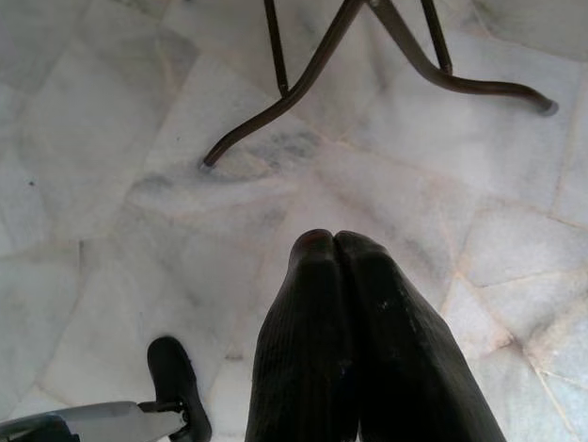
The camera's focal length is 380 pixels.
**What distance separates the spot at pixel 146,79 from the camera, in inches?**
32.7 inches

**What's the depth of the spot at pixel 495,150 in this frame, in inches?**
26.4 inches

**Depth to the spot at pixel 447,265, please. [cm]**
64.4 centimetres

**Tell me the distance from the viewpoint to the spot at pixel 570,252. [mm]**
621 millimetres

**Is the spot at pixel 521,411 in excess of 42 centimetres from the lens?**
yes

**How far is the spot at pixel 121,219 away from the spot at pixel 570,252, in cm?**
81.5 centimetres

